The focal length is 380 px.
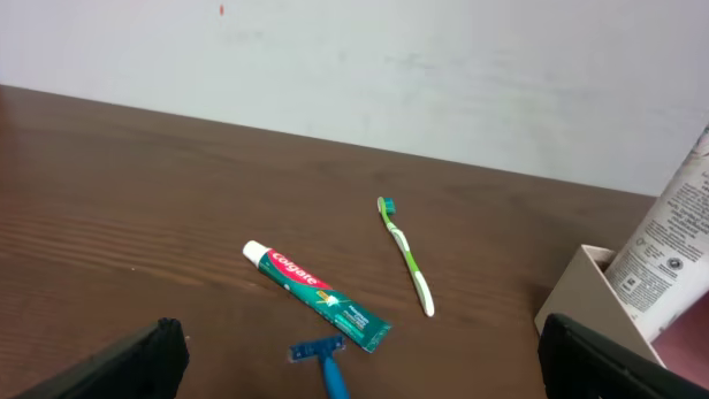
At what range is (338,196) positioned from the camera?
47.5 centimetres

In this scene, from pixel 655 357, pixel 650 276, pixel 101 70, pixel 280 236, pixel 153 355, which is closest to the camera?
pixel 153 355

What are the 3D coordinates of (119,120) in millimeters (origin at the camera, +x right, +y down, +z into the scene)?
(-349, -118, 551)

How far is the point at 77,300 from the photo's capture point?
28.2 centimetres

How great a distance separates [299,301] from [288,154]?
0.924 ft

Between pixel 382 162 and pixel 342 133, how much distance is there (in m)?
0.086

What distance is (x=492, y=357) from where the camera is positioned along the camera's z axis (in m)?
0.302

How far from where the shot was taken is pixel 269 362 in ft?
0.870

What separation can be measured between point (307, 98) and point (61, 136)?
33.4 cm

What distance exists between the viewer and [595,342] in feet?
0.256

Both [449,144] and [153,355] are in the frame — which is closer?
[153,355]

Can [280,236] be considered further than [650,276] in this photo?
Yes

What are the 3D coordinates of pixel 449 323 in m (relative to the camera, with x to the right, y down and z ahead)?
(0.083, 0.109, 0.325)

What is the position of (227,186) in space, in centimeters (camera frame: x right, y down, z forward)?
(-15.3, -1.5, 45.1)

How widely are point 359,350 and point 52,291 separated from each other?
24.1 centimetres

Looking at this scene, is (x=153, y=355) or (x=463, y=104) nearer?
(x=153, y=355)

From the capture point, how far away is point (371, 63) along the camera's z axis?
54.9cm

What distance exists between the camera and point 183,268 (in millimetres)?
327

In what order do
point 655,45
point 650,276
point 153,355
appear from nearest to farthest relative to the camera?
point 153,355
point 650,276
point 655,45

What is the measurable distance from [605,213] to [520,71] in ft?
0.821

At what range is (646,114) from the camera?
1.864 feet

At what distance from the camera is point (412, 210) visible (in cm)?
47.5

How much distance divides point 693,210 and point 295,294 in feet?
0.911
